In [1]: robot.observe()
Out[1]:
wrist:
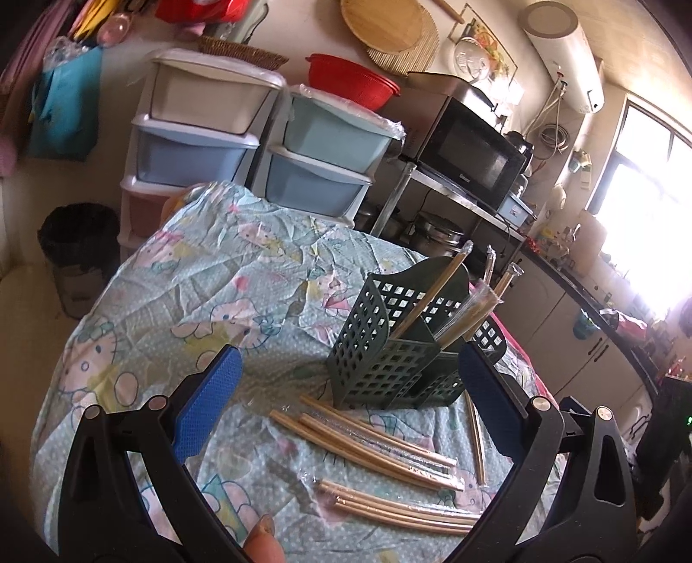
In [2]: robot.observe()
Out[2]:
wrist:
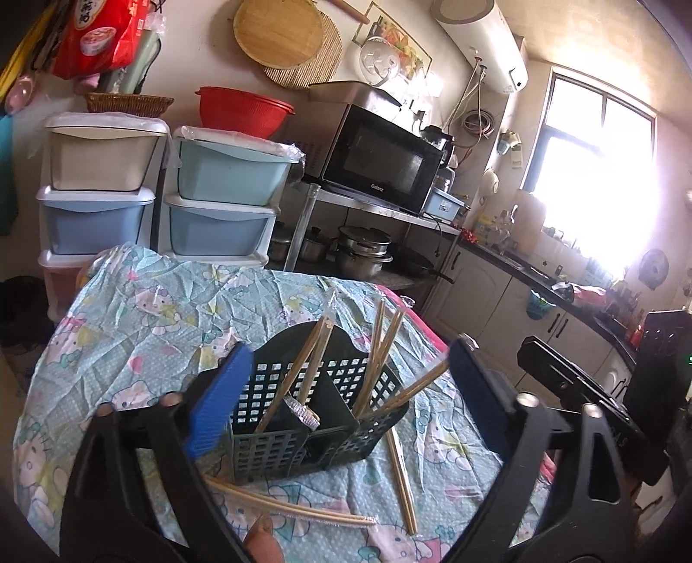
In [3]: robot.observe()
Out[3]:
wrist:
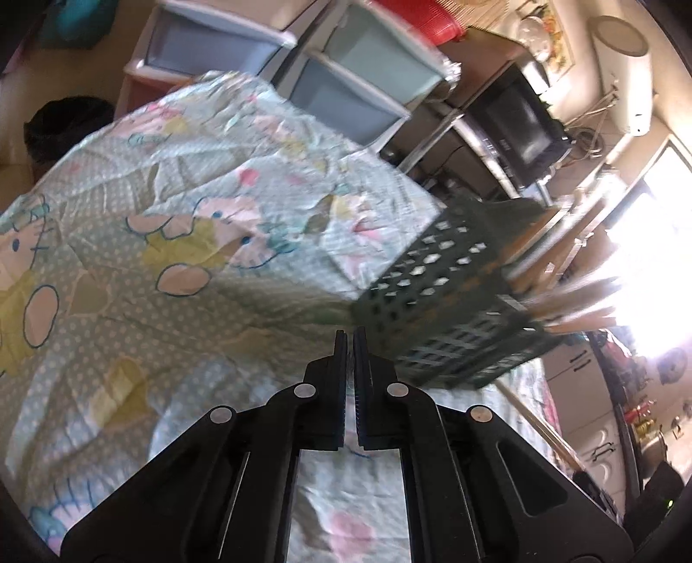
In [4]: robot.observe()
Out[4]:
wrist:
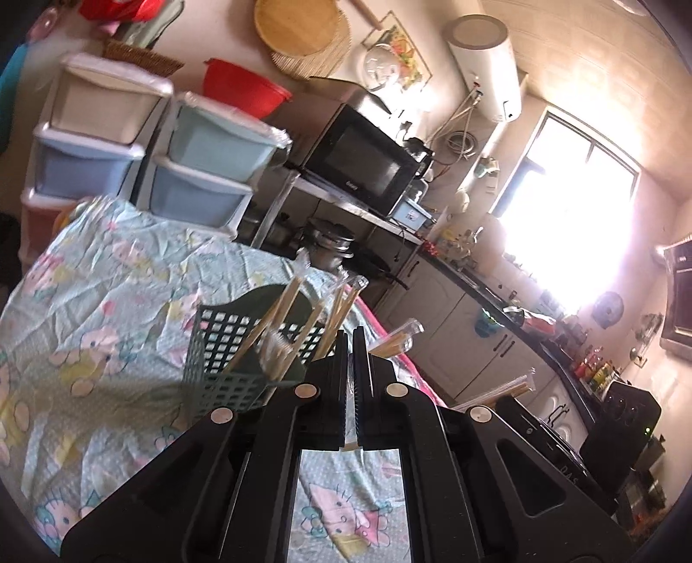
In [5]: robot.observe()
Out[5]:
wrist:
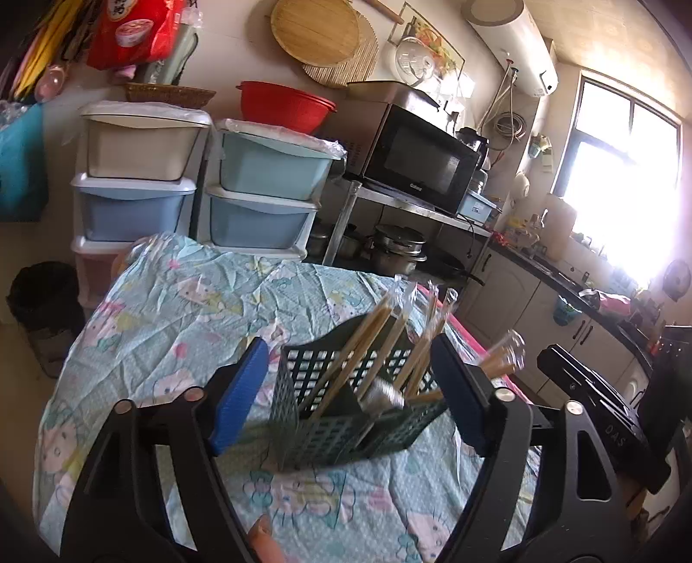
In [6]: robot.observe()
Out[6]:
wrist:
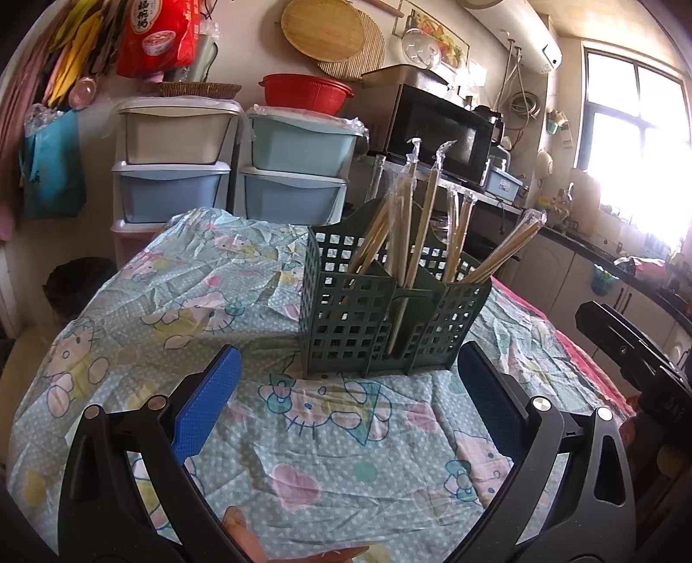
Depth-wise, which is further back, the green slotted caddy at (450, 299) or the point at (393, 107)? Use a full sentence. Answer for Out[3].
From the camera's viewpoint, the farther of the green slotted caddy at (450, 299) and the point at (393, 107) is the point at (393, 107).
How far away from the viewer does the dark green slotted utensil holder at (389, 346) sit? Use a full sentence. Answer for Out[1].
The camera sees the dark green slotted utensil holder at (389, 346) at a depth of 210 mm.
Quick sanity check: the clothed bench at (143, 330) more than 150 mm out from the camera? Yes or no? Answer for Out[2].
yes
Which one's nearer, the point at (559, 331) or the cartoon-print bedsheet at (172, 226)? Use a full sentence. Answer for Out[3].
In the depth comparison of the point at (559, 331) and the cartoon-print bedsheet at (172, 226), the closer one is the cartoon-print bedsheet at (172, 226).
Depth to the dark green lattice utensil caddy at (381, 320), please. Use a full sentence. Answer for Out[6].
The dark green lattice utensil caddy at (381, 320) appears at a camera distance of 220 mm.
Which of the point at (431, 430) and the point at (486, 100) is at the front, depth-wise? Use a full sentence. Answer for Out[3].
Comparing the point at (431, 430) with the point at (486, 100), the nearer to the camera is the point at (431, 430).
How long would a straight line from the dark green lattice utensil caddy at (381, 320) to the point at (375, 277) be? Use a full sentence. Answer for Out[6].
The segment joining the dark green lattice utensil caddy at (381, 320) and the point at (375, 277) has a length of 41 mm.
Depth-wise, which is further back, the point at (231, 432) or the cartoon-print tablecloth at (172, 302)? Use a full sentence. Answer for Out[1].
Between the point at (231, 432) and the cartoon-print tablecloth at (172, 302), the greater distance from the camera belongs to the cartoon-print tablecloth at (172, 302).
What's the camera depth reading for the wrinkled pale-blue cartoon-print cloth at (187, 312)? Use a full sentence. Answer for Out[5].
Along the camera's viewing axis, the wrinkled pale-blue cartoon-print cloth at (187, 312) is 358 mm out.
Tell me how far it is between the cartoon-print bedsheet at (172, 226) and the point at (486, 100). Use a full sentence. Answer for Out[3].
The distance from the cartoon-print bedsheet at (172, 226) to the point at (486, 100) is 802 mm.
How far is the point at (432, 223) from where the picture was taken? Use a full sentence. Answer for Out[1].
The point at (432, 223) sits 1058 mm from the camera.
